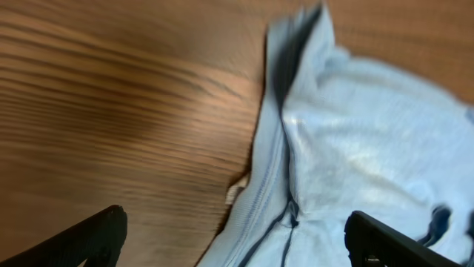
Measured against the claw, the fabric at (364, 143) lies right.
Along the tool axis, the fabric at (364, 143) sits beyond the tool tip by 7.6 centimeters.
